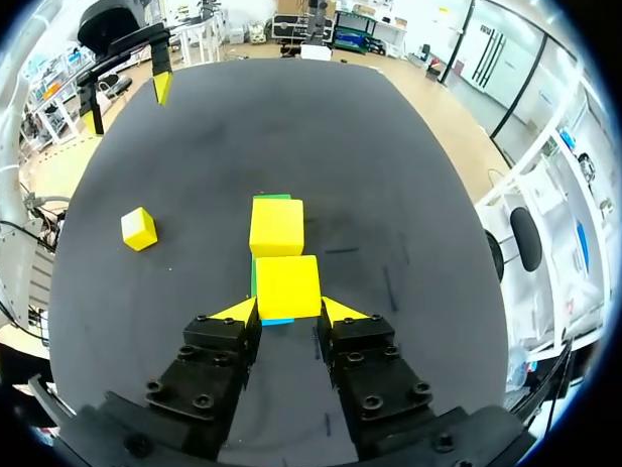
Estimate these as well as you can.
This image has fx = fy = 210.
Prompt: distance camera the held yellow cube near column 286, row 285
In centimeters, please. Round it.
Response: 10 cm

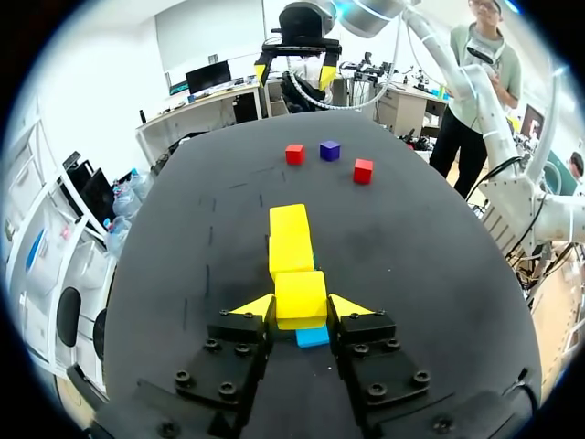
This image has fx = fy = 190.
Prompt: distance camera the spot at column 192, row 105
In centimeters, please. Round it.
Response: 170 cm

